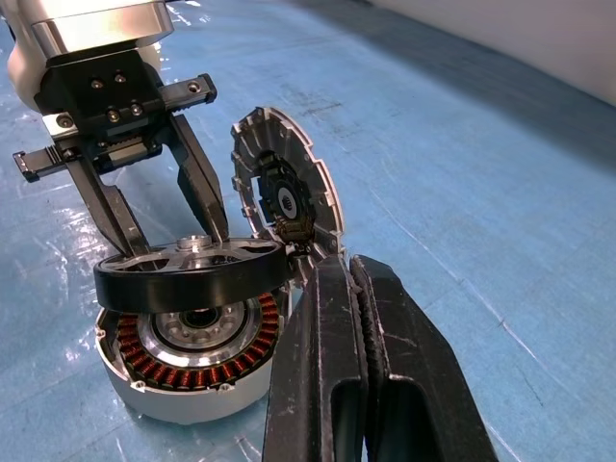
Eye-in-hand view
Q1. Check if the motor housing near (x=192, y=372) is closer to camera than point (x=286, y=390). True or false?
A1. false

